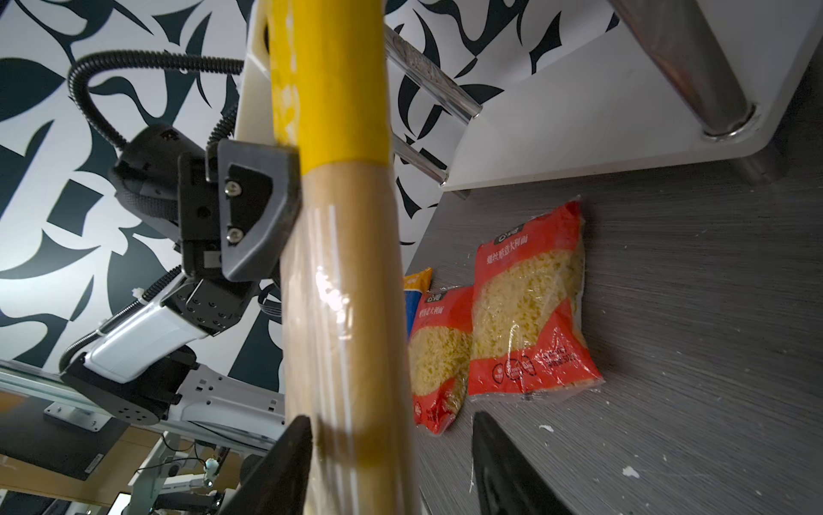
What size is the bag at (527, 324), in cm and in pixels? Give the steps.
True size ~ 19.5 cm
Edges: (517, 227), (535, 393)
Size in pixels = sqrt((535 - 517)**2 + (393 - 227)**2) = 167 px
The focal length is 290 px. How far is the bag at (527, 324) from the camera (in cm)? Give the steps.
Depth = focal length * true size / size in pixels = 290 * 19.5 / 167 = 33.9 cm
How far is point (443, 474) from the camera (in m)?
0.384
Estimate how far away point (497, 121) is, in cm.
55.1
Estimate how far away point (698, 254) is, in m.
0.252
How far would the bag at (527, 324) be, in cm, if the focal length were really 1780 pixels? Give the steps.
Depth = focal length * true size / size in pixels = 1780 * 19.5 / 167 = 207.8 cm
